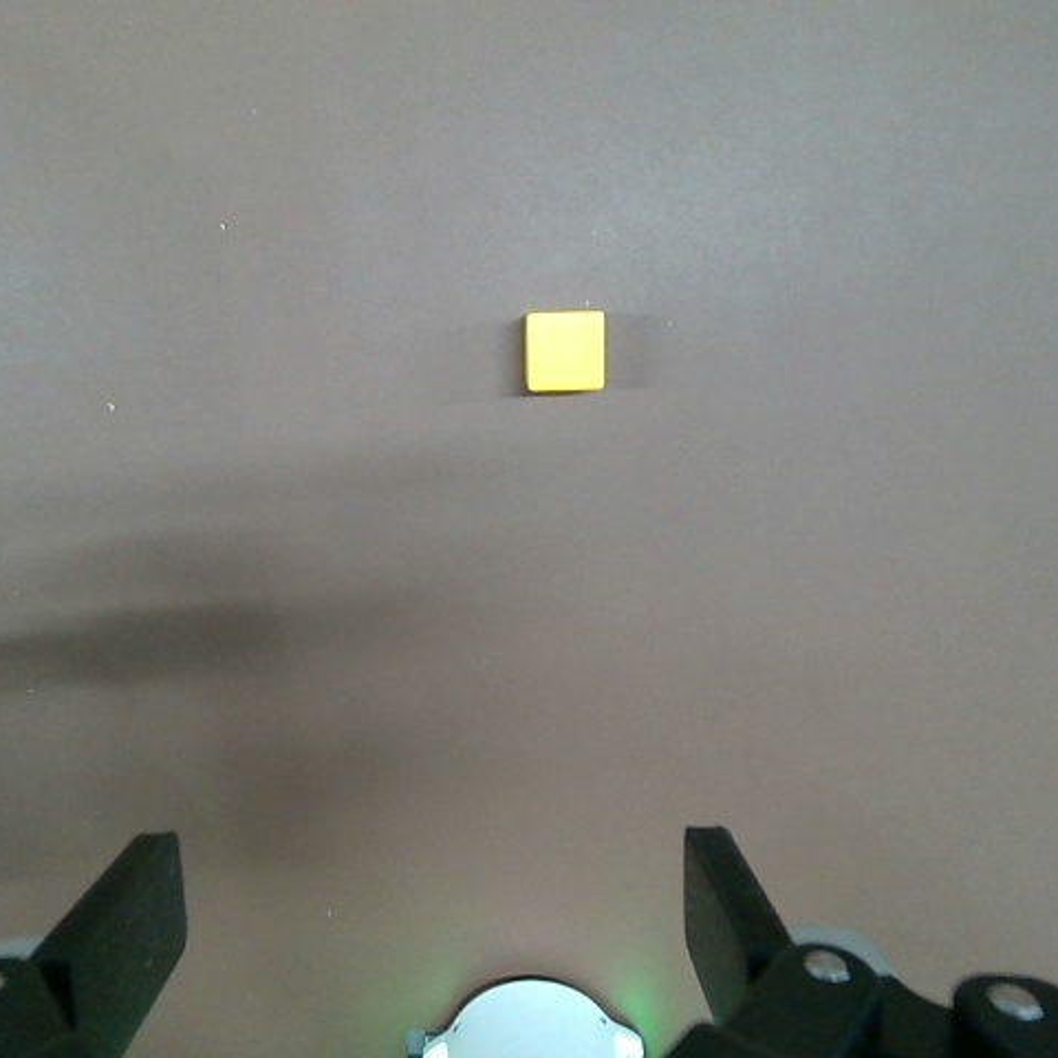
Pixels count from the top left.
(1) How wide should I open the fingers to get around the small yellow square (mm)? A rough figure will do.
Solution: ~53 mm
